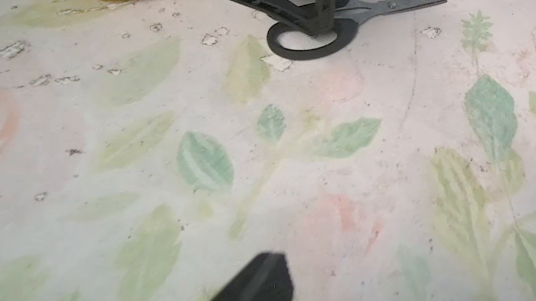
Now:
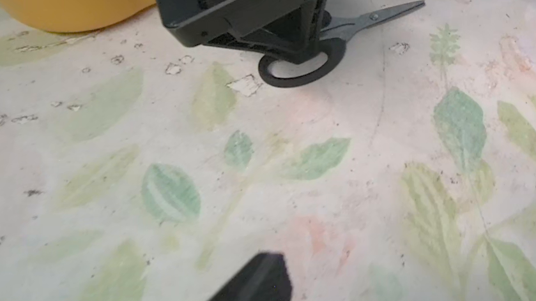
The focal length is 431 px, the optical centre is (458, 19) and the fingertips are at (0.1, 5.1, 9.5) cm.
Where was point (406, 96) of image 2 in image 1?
[437, 81]
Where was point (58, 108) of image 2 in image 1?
[99, 71]
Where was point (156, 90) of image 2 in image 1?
[193, 60]
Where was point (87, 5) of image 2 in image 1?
out of view
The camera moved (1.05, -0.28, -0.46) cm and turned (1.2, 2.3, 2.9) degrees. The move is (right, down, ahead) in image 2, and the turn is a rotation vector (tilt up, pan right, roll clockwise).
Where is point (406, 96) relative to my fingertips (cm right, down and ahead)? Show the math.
Match in image 1: (437, 81)
Lens distortion: small
Corrected for the turn = (437, 81) rotated by (-1.2, -2.3, -2.9) degrees = (423, 92)
Disparity in x = 423 - 406 = 17 px
Pixels from centre = 423 - 458 = -35 px
Depth = (focal length × move right - pixels from centre × move ahead) / disparity = (431 × 1.05 - (-35) × (-0.46)) / 17 = (452.55 - 16.1) / 17 = 436.45 / 17 = 25.7 cm
Right of the camera ≈ -3.1 cm
Down from the camera ≈ 4.3 cm
From the fingertips = (right, down, depth) - fingertips = (-3.1, 4.3, 25.7) - (0.1, 5.1, 9.5) = (-3.2, -0.8, 16.2) cm
Would the fingertips close on that exact spot? no
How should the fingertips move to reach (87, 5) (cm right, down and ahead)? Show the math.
Match in image 1: out of view, so can't triangulate
Depth ≈ 24.2 cm
Right of the camera = (x - centre x) × depth / focal length = (87 - 458) × 24.2 / 431 = -20.8 cm
Down from the camera = (y - centre y) × depth / focal length = (5 - 19) × 24.2 / 431 = -0.8 cm
From the fingertips = (right, down, depth) - fingertips = (-20.8, -0.8, 24.2) - (0.1, 5.1, 9.5) = (-20.9, -5.9, 14.7) cm
Would the fingertips close on that exact spot? no
